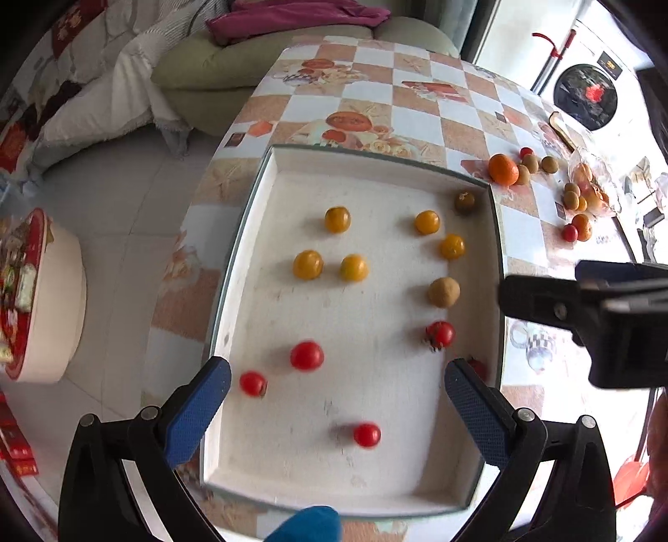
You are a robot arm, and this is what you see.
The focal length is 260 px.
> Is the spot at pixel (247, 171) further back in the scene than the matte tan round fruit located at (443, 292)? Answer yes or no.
Yes.
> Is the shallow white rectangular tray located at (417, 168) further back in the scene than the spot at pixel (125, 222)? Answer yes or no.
No.
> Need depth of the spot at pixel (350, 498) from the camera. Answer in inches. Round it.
6
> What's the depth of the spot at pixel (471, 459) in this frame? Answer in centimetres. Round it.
15
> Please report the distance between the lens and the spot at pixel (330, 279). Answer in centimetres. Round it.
20
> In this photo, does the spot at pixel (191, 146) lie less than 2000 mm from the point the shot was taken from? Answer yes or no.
Yes.
